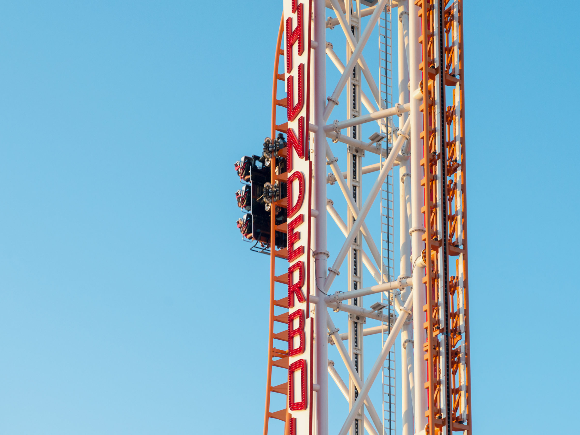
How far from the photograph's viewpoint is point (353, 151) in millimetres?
39188

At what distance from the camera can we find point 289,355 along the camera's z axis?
122ft

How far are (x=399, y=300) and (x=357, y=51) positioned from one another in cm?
705

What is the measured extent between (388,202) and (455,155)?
262cm

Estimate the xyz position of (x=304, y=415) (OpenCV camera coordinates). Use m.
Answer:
(0.38, 5.18, 36.07)

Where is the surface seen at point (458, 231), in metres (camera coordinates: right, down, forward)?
(4.24, 0.36, 34.72)

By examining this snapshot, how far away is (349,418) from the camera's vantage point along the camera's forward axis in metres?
35.4

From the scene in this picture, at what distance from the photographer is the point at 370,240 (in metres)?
37.6

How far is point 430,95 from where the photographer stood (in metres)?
36.0

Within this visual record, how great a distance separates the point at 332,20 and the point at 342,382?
1103 cm

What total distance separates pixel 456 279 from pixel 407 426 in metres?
4.01

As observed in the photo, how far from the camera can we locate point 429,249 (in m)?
34.0

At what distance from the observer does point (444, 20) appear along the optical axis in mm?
36866

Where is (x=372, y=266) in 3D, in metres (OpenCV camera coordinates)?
(2.28, 1.35, 37.79)

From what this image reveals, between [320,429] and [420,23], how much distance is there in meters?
11.2

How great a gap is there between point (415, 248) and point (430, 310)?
2364 millimetres

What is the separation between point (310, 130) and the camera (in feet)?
125

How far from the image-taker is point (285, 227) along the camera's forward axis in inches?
1597
